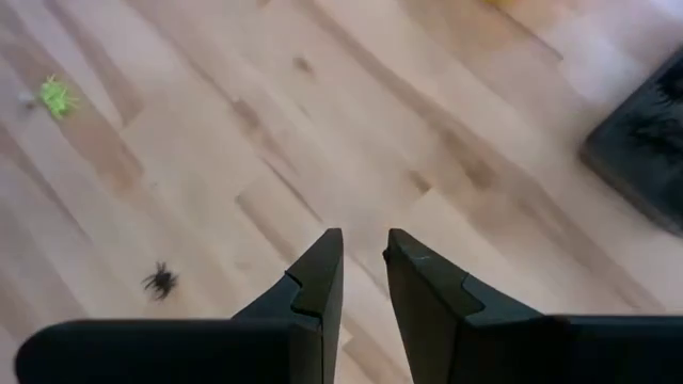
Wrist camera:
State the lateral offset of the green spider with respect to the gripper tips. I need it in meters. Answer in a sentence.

Measured left/right from the fingertips, the green spider sits 0.295 m left.

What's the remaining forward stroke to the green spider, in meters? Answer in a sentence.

Projected onto the approach axis, the distance from the fingertips to the green spider comes to 0.261 m.

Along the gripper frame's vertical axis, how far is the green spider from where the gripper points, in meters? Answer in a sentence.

In the tool frame, the up-or-down offset from the tool line to the green spider is 0.020 m up.

